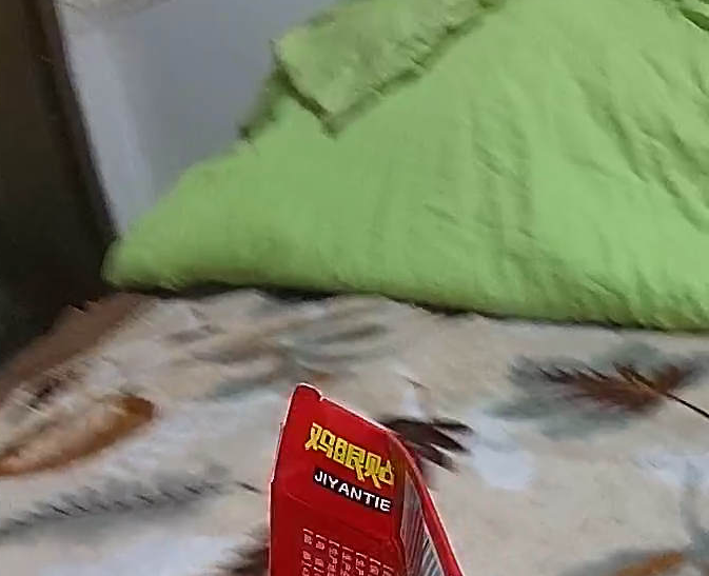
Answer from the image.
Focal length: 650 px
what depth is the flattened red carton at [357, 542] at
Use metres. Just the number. 0.129
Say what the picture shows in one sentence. The picture shows a red printed package in front of a patterned cream cloth, with rumpled green fabric behind it.
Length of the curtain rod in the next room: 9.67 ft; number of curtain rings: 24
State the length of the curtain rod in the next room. The curtain rod in the next room is 9.67 ft long.
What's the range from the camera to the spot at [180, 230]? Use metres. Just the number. 0.729
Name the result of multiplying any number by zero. It is always zero.
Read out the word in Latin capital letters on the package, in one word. JIYANTIE
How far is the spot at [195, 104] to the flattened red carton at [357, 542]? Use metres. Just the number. 1.156
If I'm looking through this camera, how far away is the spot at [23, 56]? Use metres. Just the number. 1.066
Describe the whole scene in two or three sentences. A red cardboard package with yellow and white print sticks up at the bottom of the view, in front of a cream fabric with a leaf-like or feather-like pattern. Behind it lies a large, wrinkled piece of bright green fabric. A pale surface and a dark brown area are at the upper left.
